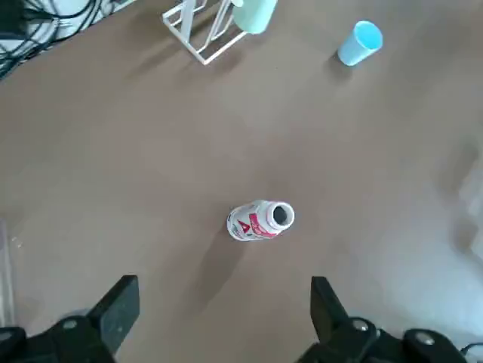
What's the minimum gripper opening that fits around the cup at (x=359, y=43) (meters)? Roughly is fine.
0.07m
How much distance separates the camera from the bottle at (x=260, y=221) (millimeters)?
426mm
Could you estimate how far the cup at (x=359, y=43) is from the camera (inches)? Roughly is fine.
26in
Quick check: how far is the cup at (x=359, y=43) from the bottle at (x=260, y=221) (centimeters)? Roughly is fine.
51cm
